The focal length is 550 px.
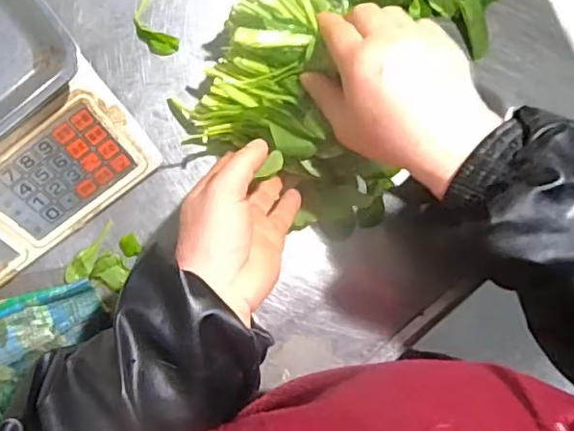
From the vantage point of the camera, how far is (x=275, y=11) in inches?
15.41

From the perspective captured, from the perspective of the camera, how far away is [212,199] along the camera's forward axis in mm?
335

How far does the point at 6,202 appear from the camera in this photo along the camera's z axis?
1.222ft

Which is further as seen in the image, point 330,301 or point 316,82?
point 330,301

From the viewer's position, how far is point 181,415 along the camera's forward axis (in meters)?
0.300

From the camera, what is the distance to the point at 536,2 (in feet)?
1.472

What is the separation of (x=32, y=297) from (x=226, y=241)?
7.15 inches

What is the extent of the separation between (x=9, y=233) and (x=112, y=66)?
16.0 cm

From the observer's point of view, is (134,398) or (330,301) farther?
(330,301)

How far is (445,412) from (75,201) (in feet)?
0.937

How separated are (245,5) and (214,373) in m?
0.254

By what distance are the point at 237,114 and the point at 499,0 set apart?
0.689 ft

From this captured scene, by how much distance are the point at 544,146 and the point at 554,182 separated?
0.023 metres

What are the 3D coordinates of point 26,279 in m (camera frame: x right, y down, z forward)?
(-0.219, 0.054, 0.426)

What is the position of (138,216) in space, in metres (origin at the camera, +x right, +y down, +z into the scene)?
(-0.124, 0.001, 0.436)

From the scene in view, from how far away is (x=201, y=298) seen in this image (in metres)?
0.301

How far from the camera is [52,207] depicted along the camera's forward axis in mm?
396

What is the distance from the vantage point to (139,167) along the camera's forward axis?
0.417m

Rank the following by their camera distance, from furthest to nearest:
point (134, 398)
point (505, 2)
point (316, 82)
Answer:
point (505, 2) → point (316, 82) → point (134, 398)

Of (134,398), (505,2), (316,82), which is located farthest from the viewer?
(505,2)

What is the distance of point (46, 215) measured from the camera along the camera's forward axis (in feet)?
1.301

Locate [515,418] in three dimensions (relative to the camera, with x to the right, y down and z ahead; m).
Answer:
(0.087, 0.081, 0.257)
